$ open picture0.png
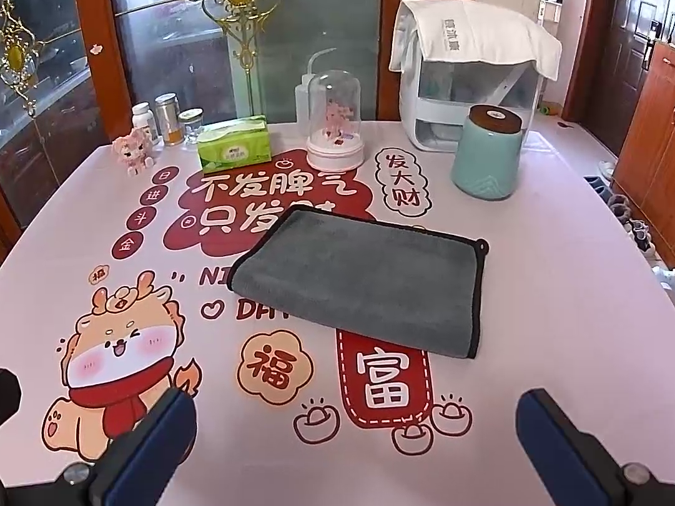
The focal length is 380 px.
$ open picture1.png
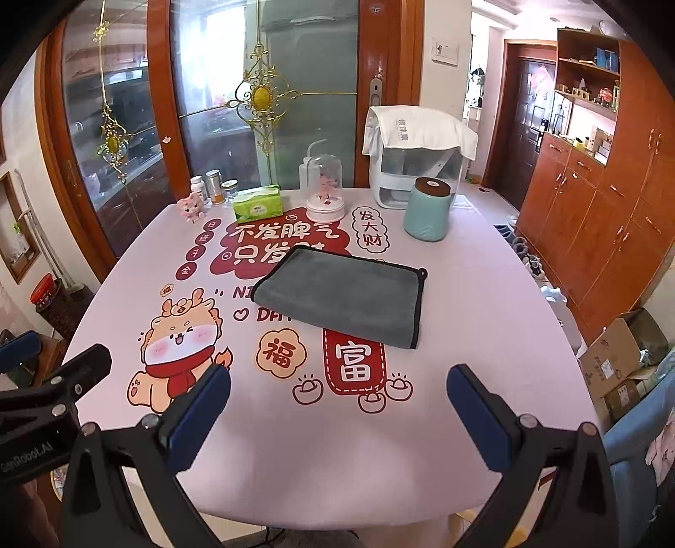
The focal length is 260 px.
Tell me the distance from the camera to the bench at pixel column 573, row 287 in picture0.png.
About 48.1 centimeters
